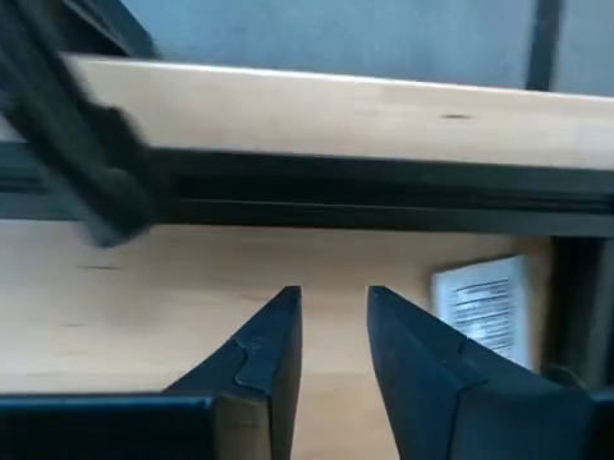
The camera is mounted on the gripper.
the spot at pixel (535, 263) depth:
0.150 m
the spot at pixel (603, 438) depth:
0.036 m
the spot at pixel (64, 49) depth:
0.095 m
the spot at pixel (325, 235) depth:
0.139 m
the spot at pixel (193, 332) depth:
0.139 m
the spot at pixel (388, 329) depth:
0.087 m
